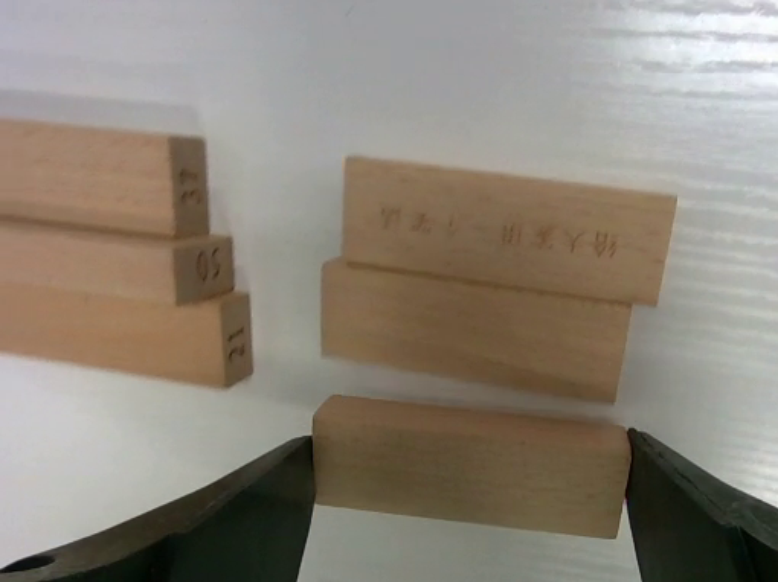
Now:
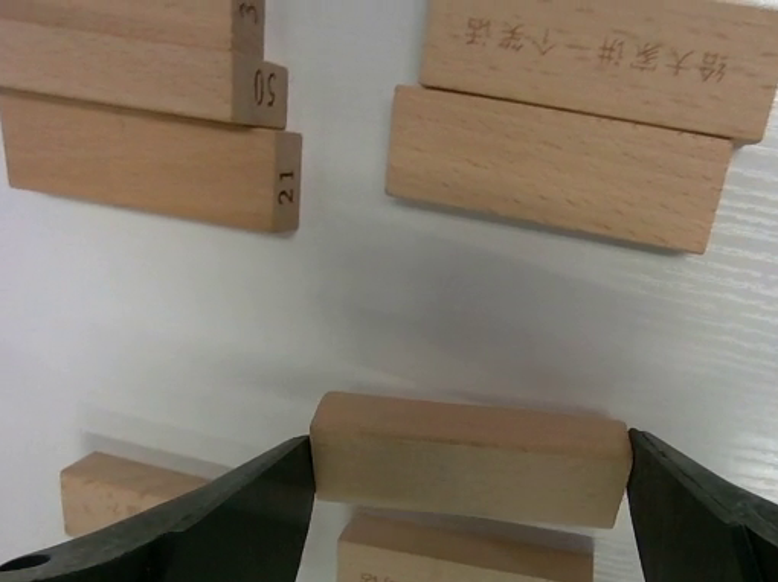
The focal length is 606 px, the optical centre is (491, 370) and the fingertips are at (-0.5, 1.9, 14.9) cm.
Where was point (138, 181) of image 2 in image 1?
[103, 347]
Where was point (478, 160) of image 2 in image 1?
[402, 326]
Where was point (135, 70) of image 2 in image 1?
[90, 264]
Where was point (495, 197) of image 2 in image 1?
[421, 356]
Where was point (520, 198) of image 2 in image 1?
[445, 357]
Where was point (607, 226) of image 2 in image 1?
[525, 380]
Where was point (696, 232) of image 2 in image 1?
[605, 385]
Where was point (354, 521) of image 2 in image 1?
out of view
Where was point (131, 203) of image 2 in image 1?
[99, 366]
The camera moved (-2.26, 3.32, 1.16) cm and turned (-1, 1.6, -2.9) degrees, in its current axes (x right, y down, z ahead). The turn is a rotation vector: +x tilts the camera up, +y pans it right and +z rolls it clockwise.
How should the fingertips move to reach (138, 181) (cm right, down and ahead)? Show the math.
In image 1: (103, 347)
Lens distortion: small
Without the rotation = (103, 347) rotated by (1, -1.6, 2.9) degrees = (80, 315)
Parallax in y = 315 - 181 = 134 px
Pixels from centre = 315 - 370 = -55 px
Depth = (focal length * move down - pixels from centre * move ahead) / parallax = (606 * 3.32 - (-55) * 1.16) / 134 = (2011.92 - (-63.8)) / 134 = 2075.72 / 134 = 15.5 cm
Right of the camera: about -9.2 cm
Down from the camera: about -4.9 cm
From the fingertips = (right, down, depth) - fingertips = (-9.2, -4.9, 15.5) - (-0.5, 1.9, 14.9) = (-8.7, -6.8, 0.6) cm
Between the fingers? no
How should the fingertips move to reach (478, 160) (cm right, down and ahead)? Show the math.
In image 1: (402, 326)
Lens distortion: small
Without the rotation = (402, 326) rotated by (1, -1.6, 2.9) degrees = (387, 310)
Parallax in y = 310 - 160 = 150 px
Pixels from centre = 310 - 370 = -60 px
Depth = (focal length * move down - pixels from centre * move ahead) / parallax = (606 * 3.32 - (-60) * 1.16) / 150 = (2011.92 - (-69.6)) / 150 = 2081.52 / 150 = 13.9 cm
Right of the camera = (x - centre x) * depth / focal length = (478 - 491) * 13.9 / 606 = -0.3 cm
Down from the camera = (y - centre y) * depth / focal length = (160 - 370) * 13.9 / 606 = -4.8 cm
From the fingertips = (right, down, depth) - fingertips = (-0.3, -4.8, 13.9) - (-0.5, 1.9, 14.9) = (0.2, -6.7, -1.0) cm
Between the fingers? no
